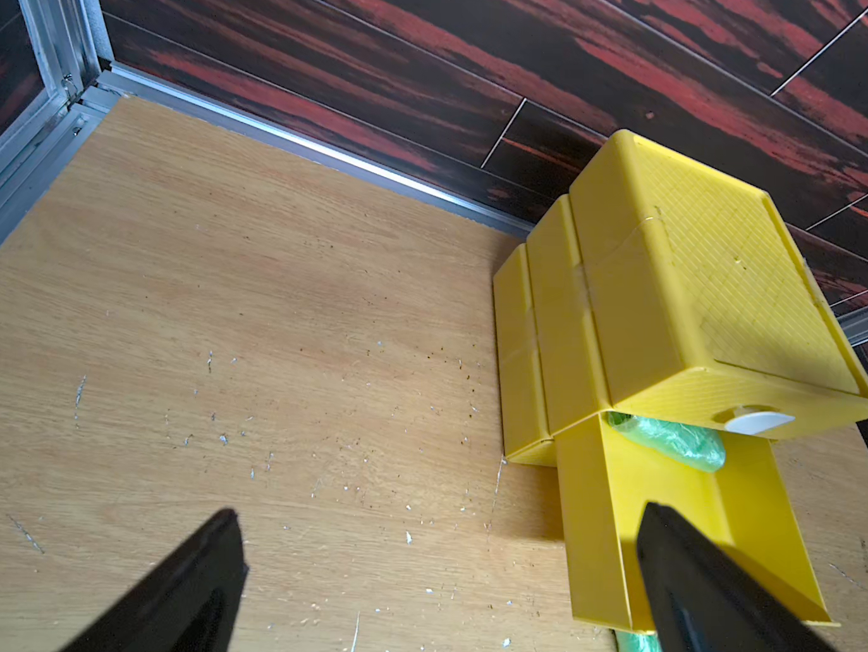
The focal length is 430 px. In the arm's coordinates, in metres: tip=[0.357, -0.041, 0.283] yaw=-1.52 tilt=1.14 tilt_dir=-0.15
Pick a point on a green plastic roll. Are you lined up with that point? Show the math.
Green plastic roll: pixel (693, 444)
Where the gripper would land if it went straight down: (279, 591)
Error right in the picture ≈ 0.304 m
Error up in the picture ≈ 0.099 m
Picture right, in the arm's axes = (cos(yaw), sin(yaw)) = (cos(-1.52), sin(-1.52)) = (0.051, -0.999)
Picture up, in the arm's axes = (-sin(yaw), cos(yaw)) = (0.999, 0.051)
Move = error right · picture right + error up · picture up = 0.304 · (0.051, -0.999) + 0.099 · (0.999, 0.051) = (0.114, -0.299) m
Goal = tip + move = (0.357, -0.041) + (0.114, -0.299) = (0.471, -0.340) m
Length of the move = √(0.114² + (-0.299)²) = 0.320 m
Lined up (within 0.02 m)? 0.320 ≥ 0.02, so no
